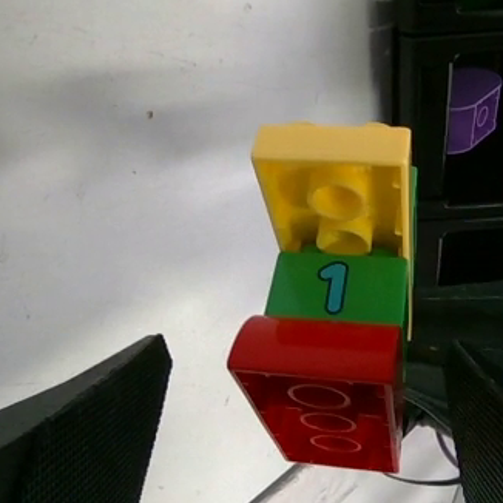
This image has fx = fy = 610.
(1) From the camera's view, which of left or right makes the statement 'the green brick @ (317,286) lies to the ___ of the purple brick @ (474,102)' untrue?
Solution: right
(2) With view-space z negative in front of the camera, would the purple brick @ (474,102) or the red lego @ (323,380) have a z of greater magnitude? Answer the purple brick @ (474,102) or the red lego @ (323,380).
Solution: the purple brick
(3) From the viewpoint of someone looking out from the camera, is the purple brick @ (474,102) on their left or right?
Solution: right
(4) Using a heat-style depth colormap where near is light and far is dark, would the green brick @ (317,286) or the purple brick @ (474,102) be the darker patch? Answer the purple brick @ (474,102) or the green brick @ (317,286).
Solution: the purple brick
